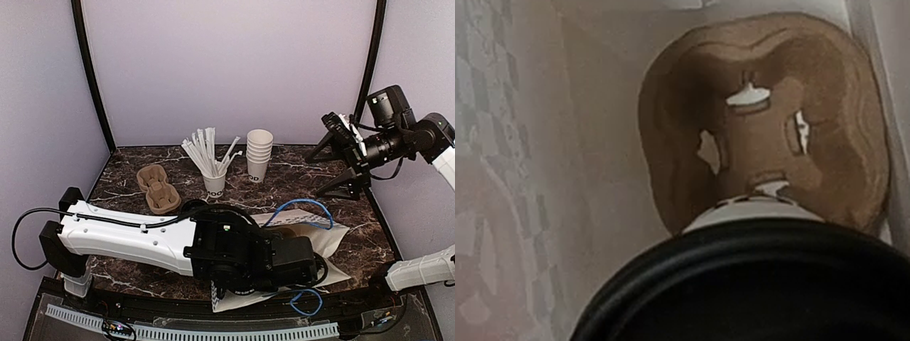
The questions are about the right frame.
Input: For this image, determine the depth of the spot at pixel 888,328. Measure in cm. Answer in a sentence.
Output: The spot at pixel 888,328 lies at roughly 7.9 centimetres from the camera.
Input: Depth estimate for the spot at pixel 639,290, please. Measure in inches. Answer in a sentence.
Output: The spot at pixel 639,290 appears at a camera distance of 3.8 inches.
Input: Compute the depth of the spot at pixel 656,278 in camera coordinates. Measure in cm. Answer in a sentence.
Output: The range from the camera to the spot at pixel 656,278 is 9.5 centimetres.
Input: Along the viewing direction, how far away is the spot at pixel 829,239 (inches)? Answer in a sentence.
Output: The spot at pixel 829,239 sits 3.6 inches from the camera.
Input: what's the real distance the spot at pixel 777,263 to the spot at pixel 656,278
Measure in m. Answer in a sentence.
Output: The 3D distance between the spot at pixel 777,263 and the spot at pixel 656,278 comes to 0.021 metres.
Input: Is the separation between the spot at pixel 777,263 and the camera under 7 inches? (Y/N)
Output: Y
